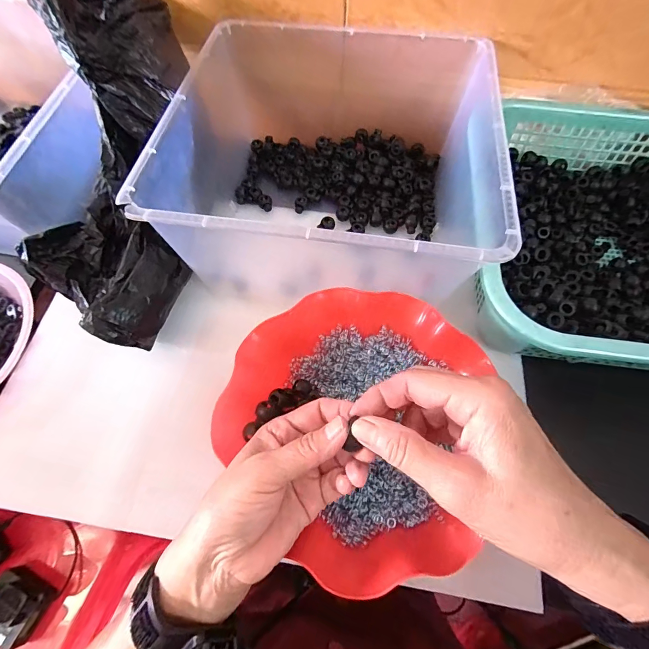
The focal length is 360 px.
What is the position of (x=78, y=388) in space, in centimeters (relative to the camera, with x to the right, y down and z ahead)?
(-25.2, 6.5, 36.4)

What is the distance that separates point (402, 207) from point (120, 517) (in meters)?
0.43

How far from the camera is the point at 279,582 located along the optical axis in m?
0.38

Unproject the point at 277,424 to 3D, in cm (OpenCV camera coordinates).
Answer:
(-3.3, 6.9, 24.7)

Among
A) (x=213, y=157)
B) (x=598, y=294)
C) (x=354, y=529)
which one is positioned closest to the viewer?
(x=354, y=529)

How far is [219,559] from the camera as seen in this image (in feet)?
0.67

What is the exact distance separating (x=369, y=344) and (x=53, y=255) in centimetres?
33.8

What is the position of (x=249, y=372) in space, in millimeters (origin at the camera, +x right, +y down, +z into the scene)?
(-65, 42, 309)

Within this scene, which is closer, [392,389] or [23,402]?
[392,389]

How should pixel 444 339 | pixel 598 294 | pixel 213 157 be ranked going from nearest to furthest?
pixel 444 339 → pixel 598 294 → pixel 213 157

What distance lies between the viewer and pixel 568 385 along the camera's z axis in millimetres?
377

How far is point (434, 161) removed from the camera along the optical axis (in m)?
0.46

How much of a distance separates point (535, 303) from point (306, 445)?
0.806ft

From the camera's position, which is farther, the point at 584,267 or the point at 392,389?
the point at 584,267

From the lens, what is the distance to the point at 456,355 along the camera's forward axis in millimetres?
313

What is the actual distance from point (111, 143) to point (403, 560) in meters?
0.47

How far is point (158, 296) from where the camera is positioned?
33.7 centimetres

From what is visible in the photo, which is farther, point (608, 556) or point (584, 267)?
point (584, 267)

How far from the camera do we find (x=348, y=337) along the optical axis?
1.104 ft

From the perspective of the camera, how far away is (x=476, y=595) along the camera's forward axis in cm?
28.5

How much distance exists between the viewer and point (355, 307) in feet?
1.08

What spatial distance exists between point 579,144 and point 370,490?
0.45 metres
